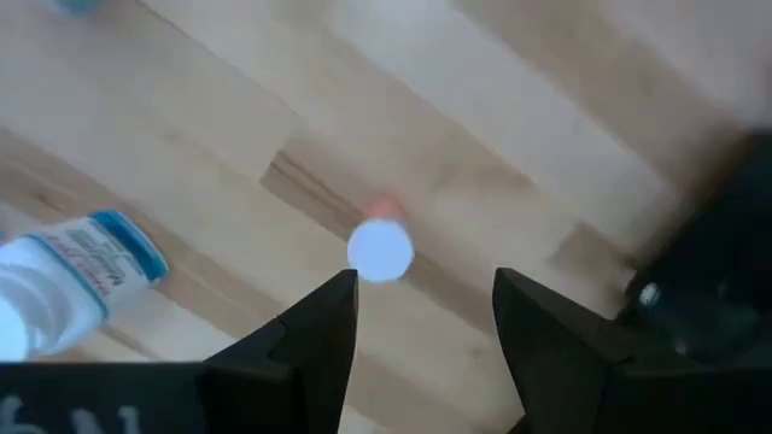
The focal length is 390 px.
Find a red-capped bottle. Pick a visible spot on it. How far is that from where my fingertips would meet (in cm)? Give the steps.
Where the fingertips would meet: at (430, 287), depth ≈ 10.9 cm
Red-capped bottle: at (380, 251), depth ≈ 16.2 cm
Forward = object depth − fingertip depth = 16.2 − 10.9 = 5.3 cm
Right of the fingertips ≈ -1.5 cm
Down from the fingertips ≈ -0.6 cm
Distance = √(forward² + right² + down²) = √(5.3² + (-1.5)² + (-0.6)²) = 5.5 cm
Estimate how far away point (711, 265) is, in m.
0.20
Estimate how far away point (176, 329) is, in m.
0.24
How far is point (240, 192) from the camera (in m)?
0.22
